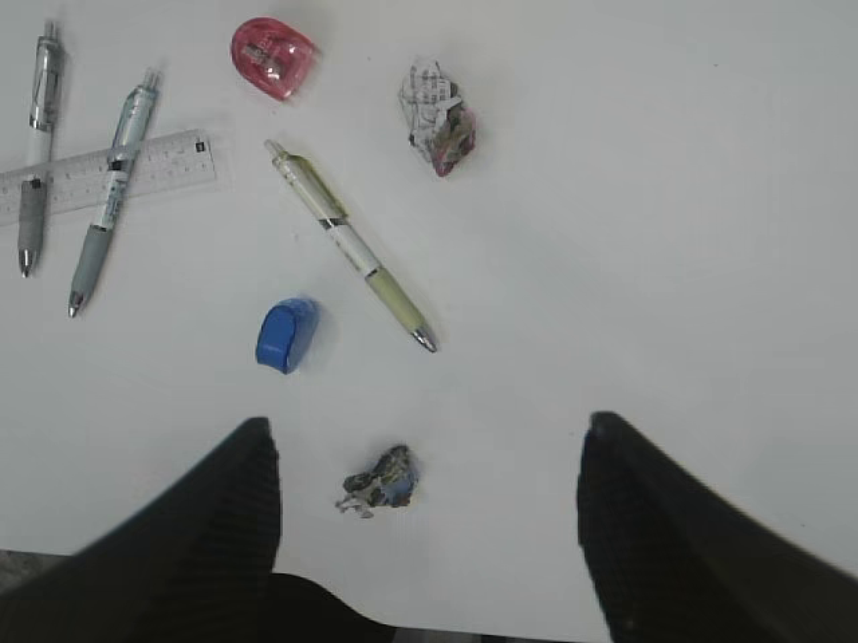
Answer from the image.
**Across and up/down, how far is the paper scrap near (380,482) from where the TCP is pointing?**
Left: 0.021 metres / down: 0.157 metres

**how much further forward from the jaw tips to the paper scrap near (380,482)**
Approx. 0.173 metres

